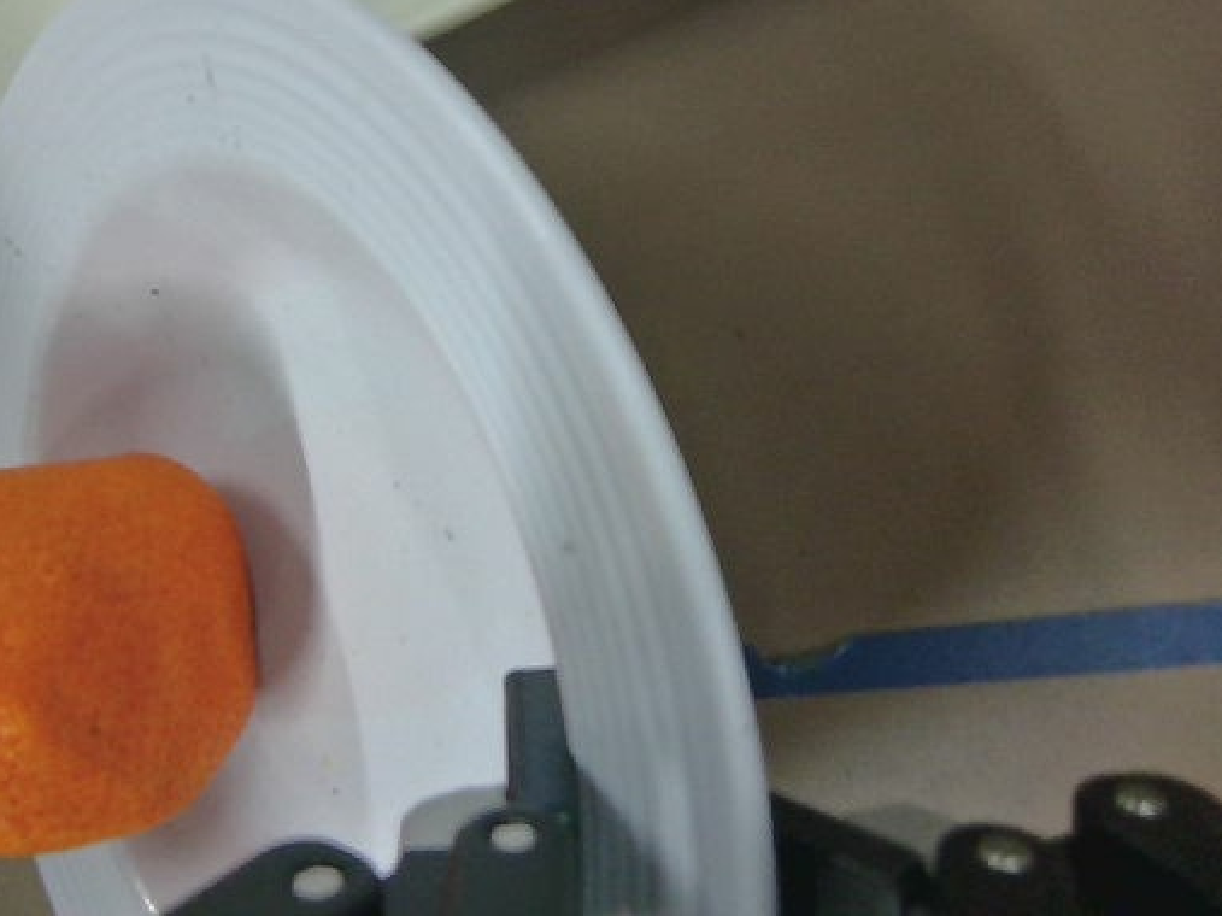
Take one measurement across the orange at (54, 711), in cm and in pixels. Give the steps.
True size ~ 6.1 cm
Opposite edges: (27, 469), (70, 847)
Apparent size = sqrt((70 - 27)**2 + (847 - 469)**2) = 380 px
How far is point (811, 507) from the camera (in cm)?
18.3
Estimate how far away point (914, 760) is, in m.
0.183
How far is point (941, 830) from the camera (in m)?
0.109
